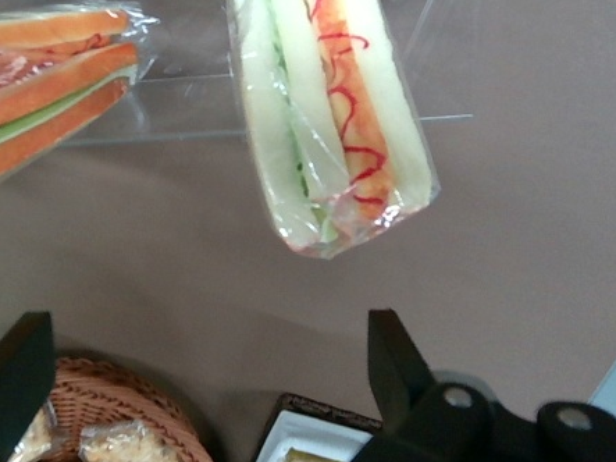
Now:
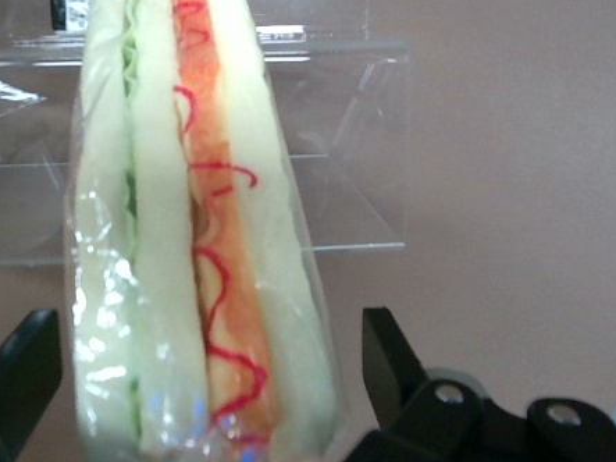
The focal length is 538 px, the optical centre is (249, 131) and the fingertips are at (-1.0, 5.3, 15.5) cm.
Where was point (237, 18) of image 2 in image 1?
out of view
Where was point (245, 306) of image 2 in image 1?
[368, 118]
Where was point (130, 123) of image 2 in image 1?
[272, 11]
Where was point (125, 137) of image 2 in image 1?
[271, 20]
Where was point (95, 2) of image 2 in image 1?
out of view
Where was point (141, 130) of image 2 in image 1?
[280, 16]
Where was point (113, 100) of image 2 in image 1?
out of view
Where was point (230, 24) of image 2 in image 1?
out of view
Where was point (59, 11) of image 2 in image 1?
out of view
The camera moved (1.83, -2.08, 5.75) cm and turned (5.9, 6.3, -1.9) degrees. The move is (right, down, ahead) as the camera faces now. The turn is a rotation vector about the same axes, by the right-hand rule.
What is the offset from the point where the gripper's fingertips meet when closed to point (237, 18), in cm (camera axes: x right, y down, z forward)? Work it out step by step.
In image 1: out of view, so can't triangulate
Depth by eye: about 15.2 cm
Right of the camera = (x - centre x) * depth / focal length = (237 - 249) * 15.2 / 538 = -0.3 cm
Down from the camera = (y - centre y) * depth / focal length = (18 - 131) * 15.2 / 538 = -3.2 cm
From the fingertips = (right, down, depth) - fingertips = (-0.3, -3.2, 15.2) - (-1.0, 5.3, 15.5) = (0.7, -8.5, -0.3) cm
Would closing now pinch that exact spot? no
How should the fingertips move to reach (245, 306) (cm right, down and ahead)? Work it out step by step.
In image 1: (368, 118)
Lens distortion: small
With the camera's turn undone = (368, 118) rotated by (-5.9, -6.3, 1.9) degrees = (307, 176)
Parallax in y = 176 - 306 = -130 px
Pixels from centre = 176 - 131 = 45 px
Depth = (focal length * move down - pixels from centre * move ahead) / parallax = (538 * (-2.08) - 45 * 5.75) / (-130) = (-1119.04 - 258.75) / (-130) = -1377.79 / (-130) = 10.6 cm
Right of the camera = (x - centre x) * depth / focal length = (245 - 249) * 10.6 / 538 = -0.1 cm
Down from the camera = (y - centre y) * depth / focal length = (306 - 131) * 10.6 / 538 = 3.4 cm
From the fingertips = (right, down, depth) - fingertips = (-0.1, 3.4, 10.6) - (-1.0, 5.3, 15.5) = (0.9, -1.9, -4.9) cm
Would closing now pinch that exact spot? no
